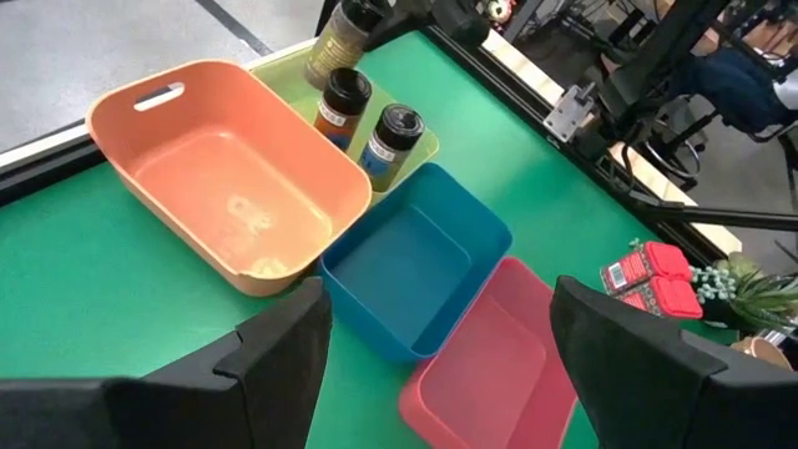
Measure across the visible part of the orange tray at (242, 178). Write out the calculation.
Physical size: about 15.3 cm
Opposite edges: (168, 224), (281, 100)
Apparent size = sqrt((281 - 168)^2 + (224 - 100)^2) = 168 px
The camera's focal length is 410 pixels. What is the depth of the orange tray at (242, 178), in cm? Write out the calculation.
Distance from the camera = focal length * physical size / apparent size = 410 * 15.3 / 168 = 37.3 cm
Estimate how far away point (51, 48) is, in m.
1.365
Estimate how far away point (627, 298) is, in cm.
49.6
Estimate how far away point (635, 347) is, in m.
0.072
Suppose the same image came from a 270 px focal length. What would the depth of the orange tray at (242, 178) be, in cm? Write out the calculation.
Distance from the camera = focal length * physical size / apparent size = 270 * 15.3 / 168 = 24.6 cm
